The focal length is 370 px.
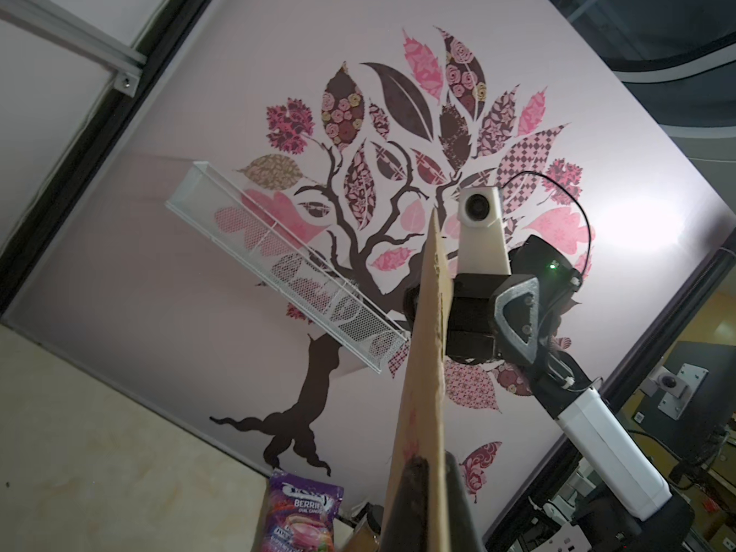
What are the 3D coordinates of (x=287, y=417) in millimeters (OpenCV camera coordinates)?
(-152, 260, 765)

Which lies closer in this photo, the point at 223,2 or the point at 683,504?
the point at 683,504

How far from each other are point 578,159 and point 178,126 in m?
0.715

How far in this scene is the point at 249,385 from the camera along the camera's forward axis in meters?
0.750

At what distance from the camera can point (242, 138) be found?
66.8 centimetres

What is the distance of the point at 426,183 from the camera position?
0.675 m

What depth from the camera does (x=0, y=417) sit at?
0.531m

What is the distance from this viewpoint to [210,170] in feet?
2.184

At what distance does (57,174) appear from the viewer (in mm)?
644

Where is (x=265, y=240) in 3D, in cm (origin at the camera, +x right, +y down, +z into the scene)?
(-17.4, -6.0, 69.0)

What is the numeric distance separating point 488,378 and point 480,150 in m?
0.434

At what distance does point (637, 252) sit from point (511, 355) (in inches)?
24.68

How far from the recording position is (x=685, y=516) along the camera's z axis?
359mm

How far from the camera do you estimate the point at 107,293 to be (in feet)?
2.338

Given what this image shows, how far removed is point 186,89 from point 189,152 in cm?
9.4

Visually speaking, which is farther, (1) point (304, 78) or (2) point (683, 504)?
(1) point (304, 78)

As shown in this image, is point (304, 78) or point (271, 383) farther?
point (271, 383)

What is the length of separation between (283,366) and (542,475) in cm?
60.4

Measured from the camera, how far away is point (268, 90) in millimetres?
654

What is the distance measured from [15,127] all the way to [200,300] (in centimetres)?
31.6

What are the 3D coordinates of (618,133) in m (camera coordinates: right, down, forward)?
(0.484, -0.258, 0.645)

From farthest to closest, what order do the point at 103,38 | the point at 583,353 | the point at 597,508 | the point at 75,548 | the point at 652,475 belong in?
the point at 583,353 > the point at 103,38 > the point at 75,548 > the point at 597,508 > the point at 652,475

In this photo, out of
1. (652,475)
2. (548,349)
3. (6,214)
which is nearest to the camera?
(548,349)
